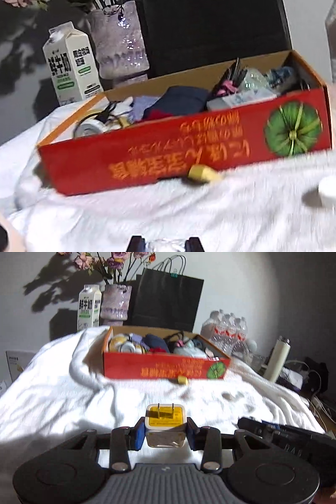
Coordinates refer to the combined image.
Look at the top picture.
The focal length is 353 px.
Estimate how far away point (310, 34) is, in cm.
60.1
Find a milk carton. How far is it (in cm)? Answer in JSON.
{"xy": [71, 70], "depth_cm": 65.9}
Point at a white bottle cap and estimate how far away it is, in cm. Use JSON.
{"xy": [334, 189], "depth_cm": 26.6}
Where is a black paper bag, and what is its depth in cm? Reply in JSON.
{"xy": [211, 1], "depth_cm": 55.9}
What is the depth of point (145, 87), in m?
0.560
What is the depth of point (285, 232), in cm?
23.7
